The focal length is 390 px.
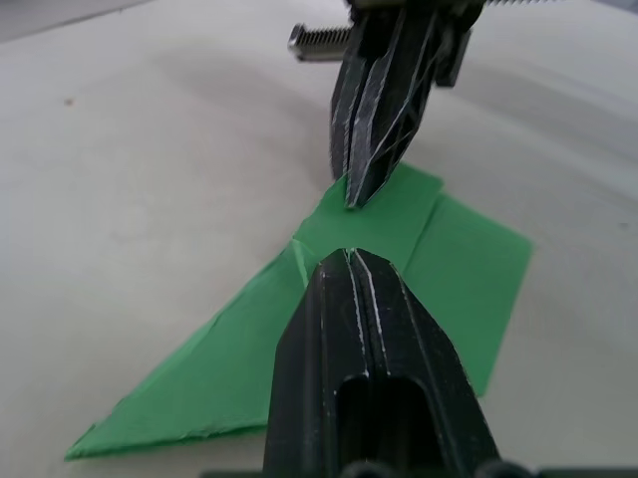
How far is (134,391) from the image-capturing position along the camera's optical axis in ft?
0.308

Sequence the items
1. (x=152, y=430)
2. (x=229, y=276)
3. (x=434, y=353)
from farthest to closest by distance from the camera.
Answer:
(x=229, y=276)
(x=152, y=430)
(x=434, y=353)

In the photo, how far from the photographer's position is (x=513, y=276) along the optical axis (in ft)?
0.454

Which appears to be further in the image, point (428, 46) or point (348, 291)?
point (428, 46)

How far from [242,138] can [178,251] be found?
7.3cm

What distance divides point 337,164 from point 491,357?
0.270ft

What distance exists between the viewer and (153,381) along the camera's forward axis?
95 mm

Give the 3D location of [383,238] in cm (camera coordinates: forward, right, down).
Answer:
(13.4, 2.2, 0.0)

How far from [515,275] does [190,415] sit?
11.5 centimetres

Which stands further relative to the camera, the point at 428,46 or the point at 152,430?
the point at 428,46

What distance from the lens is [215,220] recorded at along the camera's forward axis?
0.477ft

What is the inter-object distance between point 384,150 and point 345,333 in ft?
0.284

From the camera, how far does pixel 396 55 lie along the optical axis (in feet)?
0.427

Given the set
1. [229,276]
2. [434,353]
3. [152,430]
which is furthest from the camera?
[229,276]

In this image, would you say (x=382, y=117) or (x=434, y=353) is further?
(x=382, y=117)

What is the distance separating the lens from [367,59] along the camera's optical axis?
137 mm

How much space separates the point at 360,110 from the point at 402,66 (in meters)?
0.019

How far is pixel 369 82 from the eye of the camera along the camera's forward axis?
0.131 metres

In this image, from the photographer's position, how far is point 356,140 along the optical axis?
137 millimetres

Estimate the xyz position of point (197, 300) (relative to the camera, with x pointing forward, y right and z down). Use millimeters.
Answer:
(119, -37, 19)

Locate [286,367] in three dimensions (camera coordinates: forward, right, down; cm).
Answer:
(6.2, -0.5, 2.1)

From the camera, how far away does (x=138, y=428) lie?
8.5cm

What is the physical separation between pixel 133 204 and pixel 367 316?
0.388 ft
